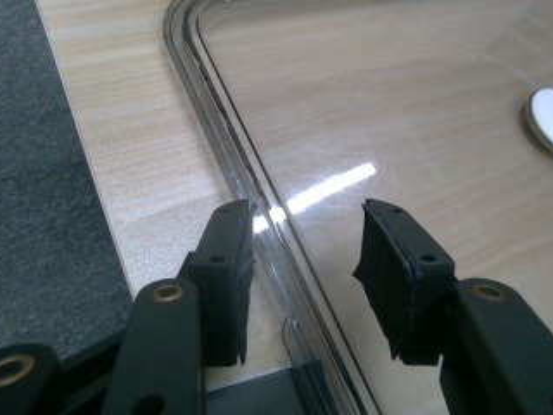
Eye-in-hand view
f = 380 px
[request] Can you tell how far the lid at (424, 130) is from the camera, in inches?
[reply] about 6 inches
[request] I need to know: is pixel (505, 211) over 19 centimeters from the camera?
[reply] nope
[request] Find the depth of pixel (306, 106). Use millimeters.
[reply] about 138 millimeters
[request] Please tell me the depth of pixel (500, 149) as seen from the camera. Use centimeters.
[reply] about 15 centimeters
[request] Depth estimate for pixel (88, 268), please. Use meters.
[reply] about 0.70 meters
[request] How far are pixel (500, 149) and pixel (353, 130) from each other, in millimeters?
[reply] about 66 millimeters
